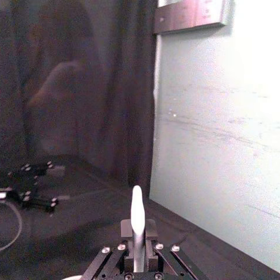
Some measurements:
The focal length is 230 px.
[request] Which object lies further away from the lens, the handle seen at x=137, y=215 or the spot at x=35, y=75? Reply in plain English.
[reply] Out of the handle seen at x=137, y=215 and the spot at x=35, y=75, the one further from the camera is the spot at x=35, y=75.
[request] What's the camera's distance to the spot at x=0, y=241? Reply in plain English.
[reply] The spot at x=0, y=241 appears at a camera distance of 39.7 cm.
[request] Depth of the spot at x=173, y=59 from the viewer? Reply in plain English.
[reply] In this image, the depth of the spot at x=173, y=59 is roughly 85.8 cm.
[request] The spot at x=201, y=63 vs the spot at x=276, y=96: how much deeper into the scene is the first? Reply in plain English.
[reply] The depth of the spot at x=201, y=63 exceeds that of the spot at x=276, y=96 by 14.2 cm.
